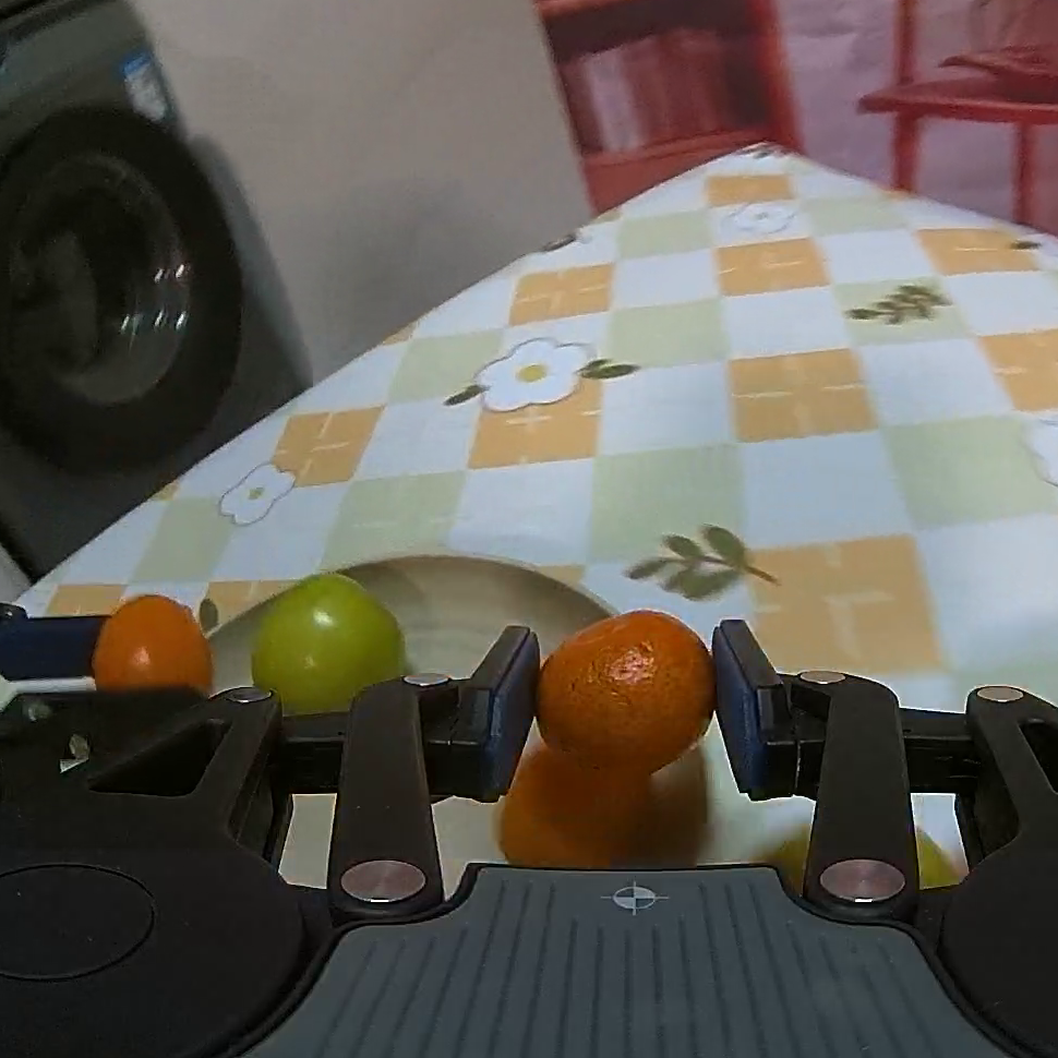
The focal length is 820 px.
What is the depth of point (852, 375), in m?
0.33
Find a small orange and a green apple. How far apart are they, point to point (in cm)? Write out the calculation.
Small orange: at (628, 690), depth ≈ 12.9 cm
Green apple: at (325, 641), depth ≈ 21.6 cm
Gap in the image plane ≈ 8.6 cm
Depth gap = 21.6 − 12.9 = 8.7 cm
Straight-line distance = √(gap in the image plane² + depth gap²) = √(8.6² + 8.7²) = 12.2 cm
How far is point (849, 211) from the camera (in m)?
0.45
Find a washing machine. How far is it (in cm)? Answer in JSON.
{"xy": [52, 281], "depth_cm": 91.4}
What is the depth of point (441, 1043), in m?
0.04
